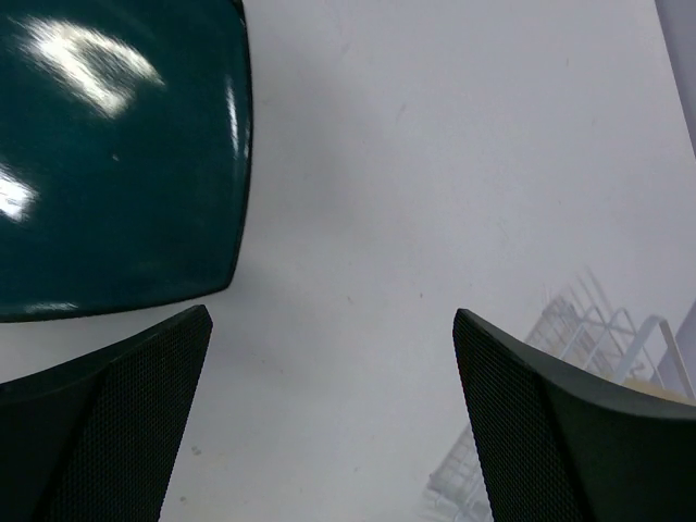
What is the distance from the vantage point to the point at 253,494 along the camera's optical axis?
0.347m

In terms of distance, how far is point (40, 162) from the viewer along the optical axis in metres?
0.208

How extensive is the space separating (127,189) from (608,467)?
242 mm

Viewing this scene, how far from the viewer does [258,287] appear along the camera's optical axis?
30.1 centimetres

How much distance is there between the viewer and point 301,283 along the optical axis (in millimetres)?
318

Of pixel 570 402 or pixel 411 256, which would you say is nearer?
pixel 570 402

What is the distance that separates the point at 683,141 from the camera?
0.566 metres

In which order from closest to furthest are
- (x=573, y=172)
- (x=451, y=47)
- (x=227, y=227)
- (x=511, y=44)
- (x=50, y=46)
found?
(x=50, y=46)
(x=227, y=227)
(x=451, y=47)
(x=511, y=44)
(x=573, y=172)

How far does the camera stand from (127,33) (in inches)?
8.32

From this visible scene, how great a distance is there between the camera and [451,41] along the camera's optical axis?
332 millimetres

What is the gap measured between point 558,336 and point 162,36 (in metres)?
0.519

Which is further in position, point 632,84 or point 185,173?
point 632,84

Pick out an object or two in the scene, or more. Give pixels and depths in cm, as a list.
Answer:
- teal plate (110,163): 22.4 cm

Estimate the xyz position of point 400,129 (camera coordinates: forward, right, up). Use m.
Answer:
(0.329, 0.042, 0.103)

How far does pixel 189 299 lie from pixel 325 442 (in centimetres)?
19.0

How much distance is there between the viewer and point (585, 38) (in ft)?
1.349

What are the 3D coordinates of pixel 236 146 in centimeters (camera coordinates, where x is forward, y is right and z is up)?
(25.4, -6.6, 7.0)

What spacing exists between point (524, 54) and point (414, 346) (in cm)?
28.1
